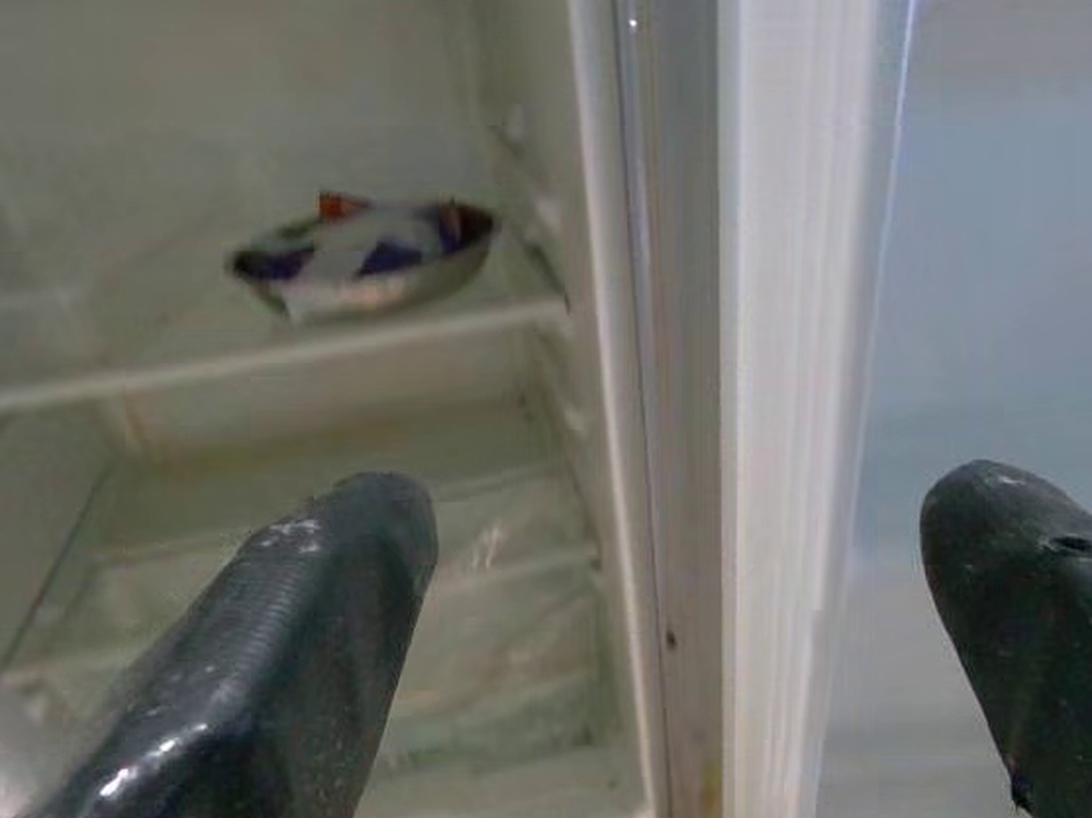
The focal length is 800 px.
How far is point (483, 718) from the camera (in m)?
0.645
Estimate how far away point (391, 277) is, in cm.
43.8
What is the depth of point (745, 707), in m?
0.420
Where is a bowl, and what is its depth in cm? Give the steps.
Position in the image: (363, 250)
Opposite edges: (230, 257), (485, 257)
Size in the image = 485 - 230 = 255 px
Real size: about 14.4 cm
Depth = focal length * real size / size in the image = 800 * 14.4 / 255 = 45.2 cm
